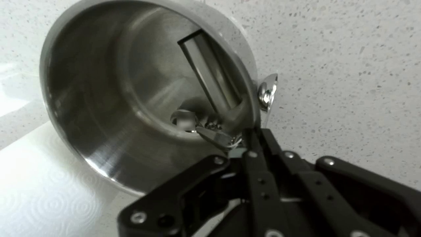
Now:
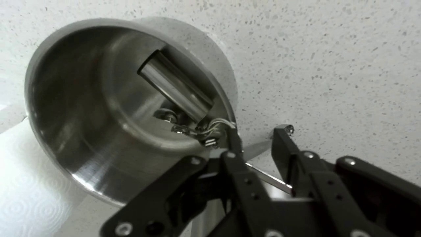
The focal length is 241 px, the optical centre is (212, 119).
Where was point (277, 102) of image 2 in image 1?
[319, 100]
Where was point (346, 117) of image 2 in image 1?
[394, 117]
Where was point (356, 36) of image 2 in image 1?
[413, 28]
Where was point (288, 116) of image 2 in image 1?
[330, 114]
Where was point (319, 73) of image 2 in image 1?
[367, 68]
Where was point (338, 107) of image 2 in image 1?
[386, 106]
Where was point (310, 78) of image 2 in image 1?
[358, 74]
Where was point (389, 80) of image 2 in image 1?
out of view
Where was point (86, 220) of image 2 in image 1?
[111, 215]
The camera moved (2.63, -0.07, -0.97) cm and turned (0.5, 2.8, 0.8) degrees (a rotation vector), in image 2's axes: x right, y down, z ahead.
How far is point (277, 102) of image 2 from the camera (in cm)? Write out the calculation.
Match in image 1: (319, 100)
Lens distortion: small
Corrected for the turn = (319, 100) rotated by (-0.5, -2.8, -0.8) degrees = (305, 101)
Shift in x = 305 - 277 = 28 px
Pixels from centre = 305 - 212 = 93 px
Depth = (focal length * move right - pixels from centre * move ahead) / shift = (241 * 2.63 - 93 * (-0.97)) / 28 = (633.83 - (-90.21)) / 28 = 724.04 / 28 = 25.9 cm
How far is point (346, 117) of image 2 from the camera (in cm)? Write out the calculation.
Match in image 1: (394, 117)
Lens distortion: small
Corrected for the turn = (394, 117) rotated by (-0.5, -2.8, -0.8) degrees = (376, 117)
Shift in x = 376 - 346 = 30 px
Pixels from centre = 376 - 212 = 164 px
Depth = (focal length * move right - pixels from centre * move ahead) / shift = (241 * 2.63 - 164 * (-0.97)) / 30 = (633.83 - (-159.08)) / 30 = 792.91 / 30 = 26.4 cm
